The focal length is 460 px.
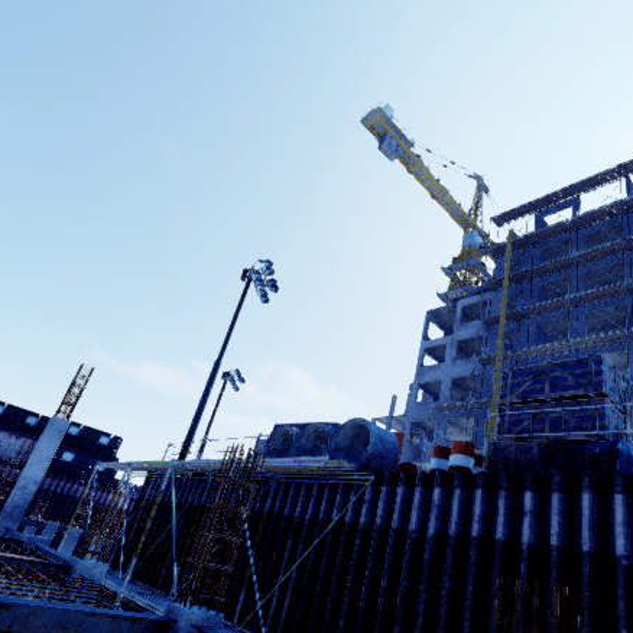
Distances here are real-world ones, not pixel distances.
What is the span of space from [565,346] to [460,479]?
96.1ft

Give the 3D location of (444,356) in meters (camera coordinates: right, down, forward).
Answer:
(13.78, 4.35, 47.89)

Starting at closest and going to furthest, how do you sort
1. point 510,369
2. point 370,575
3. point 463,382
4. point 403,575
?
1. point 403,575
2. point 370,575
3. point 510,369
4. point 463,382

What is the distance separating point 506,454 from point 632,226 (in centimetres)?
3513

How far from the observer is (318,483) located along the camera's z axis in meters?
12.1

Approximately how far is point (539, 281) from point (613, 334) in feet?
33.1

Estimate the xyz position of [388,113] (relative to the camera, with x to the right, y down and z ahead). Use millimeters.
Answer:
(9063, -24459, 58065)

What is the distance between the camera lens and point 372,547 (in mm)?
9694

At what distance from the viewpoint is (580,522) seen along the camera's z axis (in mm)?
6833

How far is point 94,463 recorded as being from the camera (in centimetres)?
4415

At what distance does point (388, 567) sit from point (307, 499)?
3.59 meters

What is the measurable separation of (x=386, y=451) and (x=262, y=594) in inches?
194

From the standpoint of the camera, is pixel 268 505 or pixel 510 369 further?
pixel 268 505

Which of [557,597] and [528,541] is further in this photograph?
[528,541]

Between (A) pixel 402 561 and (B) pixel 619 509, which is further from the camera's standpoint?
(A) pixel 402 561

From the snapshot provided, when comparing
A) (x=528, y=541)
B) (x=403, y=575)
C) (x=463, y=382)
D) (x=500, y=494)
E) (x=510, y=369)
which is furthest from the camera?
(x=463, y=382)

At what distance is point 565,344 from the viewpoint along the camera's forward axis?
3311cm

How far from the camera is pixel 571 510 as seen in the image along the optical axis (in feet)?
23.3

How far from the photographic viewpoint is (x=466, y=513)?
8.52m

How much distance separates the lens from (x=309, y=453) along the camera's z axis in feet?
48.6

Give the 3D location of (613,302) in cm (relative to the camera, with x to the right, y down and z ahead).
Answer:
(2264, -101, 3311)

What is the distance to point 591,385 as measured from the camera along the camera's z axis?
8629 millimetres

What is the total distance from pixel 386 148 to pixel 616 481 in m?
56.7
